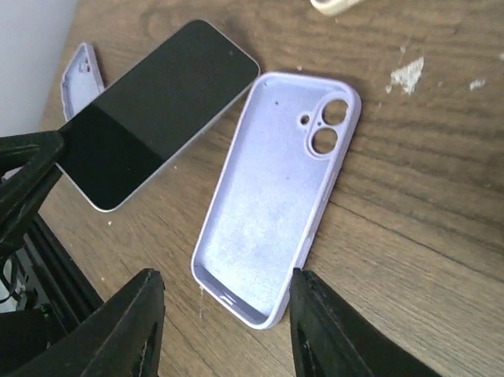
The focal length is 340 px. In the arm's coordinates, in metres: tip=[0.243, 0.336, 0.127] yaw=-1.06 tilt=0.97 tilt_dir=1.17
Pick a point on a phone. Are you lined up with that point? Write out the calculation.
Phone: at (179, 89)
Going straight down, the gripper lands at: (370, 278)
Offset right in the picture ≈ -0.096 m
Offset up in the picture ≈ 0.121 m
Picture right, in the arm's axes = (cos(yaw), sin(yaw)) = (cos(-1.06), sin(-1.06)) = (0.489, -0.872)
Picture up, in the arm's axes = (-sin(yaw), cos(yaw)) = (0.872, 0.489)
Move = offset right × picture right + offset up × picture up = -0.096 × (0.489, -0.872) + 0.121 × (0.872, 0.489) = (0.059, 0.143) m
Goal = tip + move = (0.243, 0.336) + (0.059, 0.143) = (0.302, 0.479) m
Distance to move = √(0.059² + 0.143²) = 0.155 m
Lined up (within 0.02 m)? 0.155 ≥ 0.02, so no
